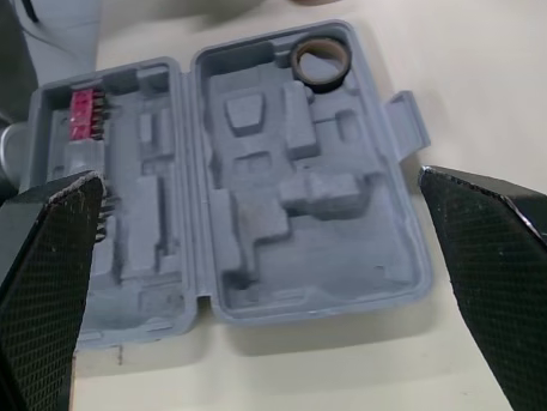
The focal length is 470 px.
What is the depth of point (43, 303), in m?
0.069
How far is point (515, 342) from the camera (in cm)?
7.1
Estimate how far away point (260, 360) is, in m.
0.257
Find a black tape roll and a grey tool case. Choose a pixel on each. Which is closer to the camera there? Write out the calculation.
Black tape roll: at (320, 47), depth ≈ 34.0 cm
Grey tool case: at (261, 200), depth ≈ 29.6 cm
Comparison: 29.6 < 34.0
Answer: grey tool case
